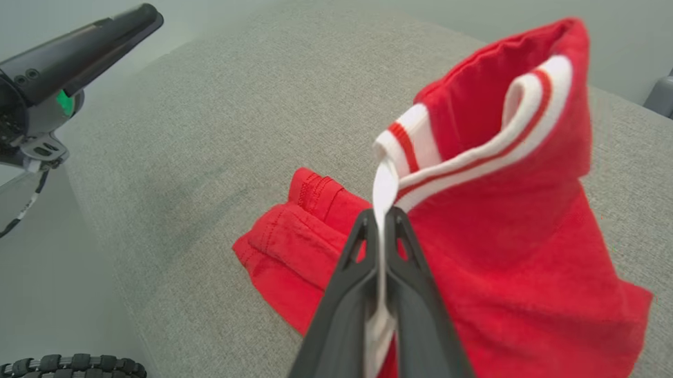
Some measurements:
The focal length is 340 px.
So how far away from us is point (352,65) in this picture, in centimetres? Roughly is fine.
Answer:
41 centimetres
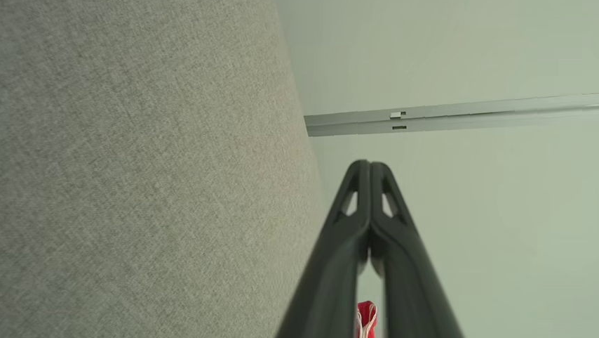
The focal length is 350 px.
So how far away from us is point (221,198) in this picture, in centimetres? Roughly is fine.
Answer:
25 centimetres
